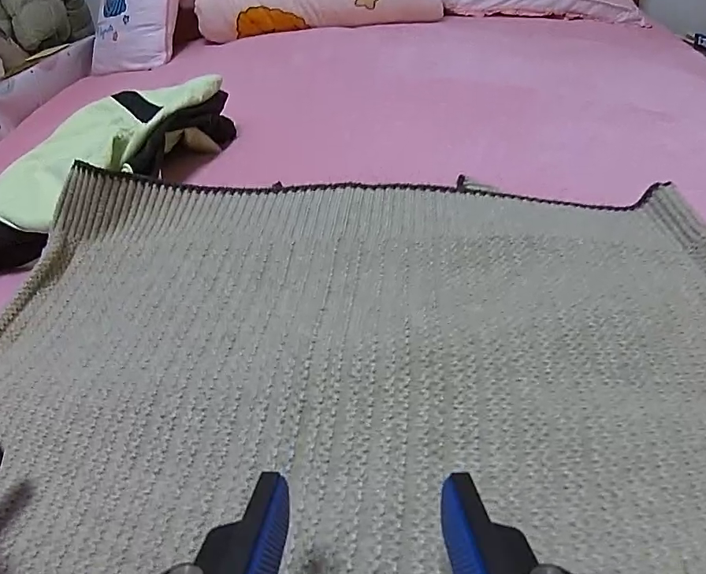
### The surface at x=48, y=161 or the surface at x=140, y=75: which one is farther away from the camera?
surface at x=140, y=75

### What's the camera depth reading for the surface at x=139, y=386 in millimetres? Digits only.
222

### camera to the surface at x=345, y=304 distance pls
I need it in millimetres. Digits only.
256

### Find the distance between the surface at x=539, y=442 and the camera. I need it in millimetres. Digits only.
185

